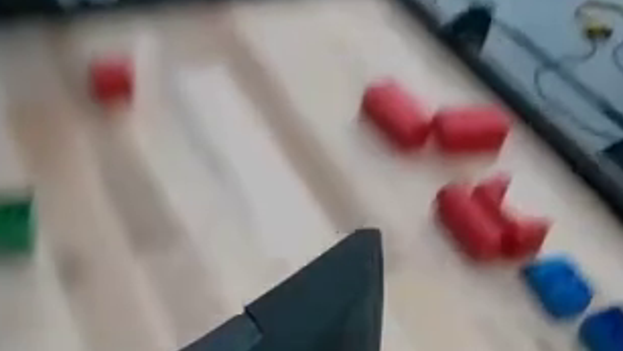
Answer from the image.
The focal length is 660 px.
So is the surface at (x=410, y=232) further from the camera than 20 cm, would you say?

yep

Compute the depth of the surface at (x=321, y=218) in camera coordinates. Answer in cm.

50.2 cm

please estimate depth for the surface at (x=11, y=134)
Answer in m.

0.541 m

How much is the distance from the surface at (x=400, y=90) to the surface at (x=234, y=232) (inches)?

7.8 in

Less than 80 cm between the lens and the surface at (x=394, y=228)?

yep

